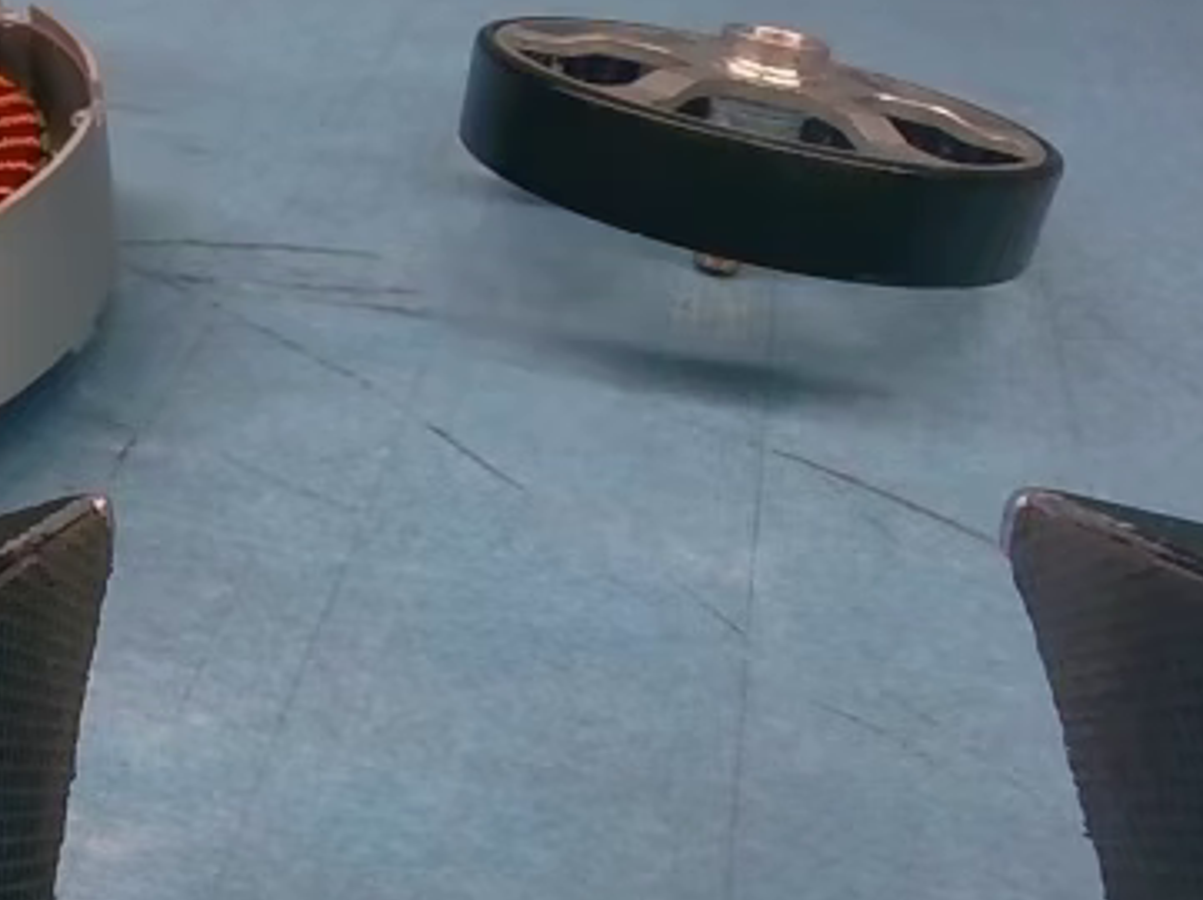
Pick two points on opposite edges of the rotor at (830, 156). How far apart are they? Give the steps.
Actual size ≈ 8.9 cm
Edge pixels: (460, 125), (1057, 176)
Size in pixels = √((1057 − 460)² + (176 − 125)²) = 599 px
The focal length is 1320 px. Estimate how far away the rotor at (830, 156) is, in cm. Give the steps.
Distance = focal length × actual size / size in pixels = 1320 × 8.9 / 599 = 19.6 cm
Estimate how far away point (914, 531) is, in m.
0.172
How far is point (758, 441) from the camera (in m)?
0.185
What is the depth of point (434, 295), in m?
0.211
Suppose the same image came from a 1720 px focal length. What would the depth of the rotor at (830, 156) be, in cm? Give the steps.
Distance = focal length × actual size / size in pixels = 1720 × 8.9 / 599 = 25.6 cm
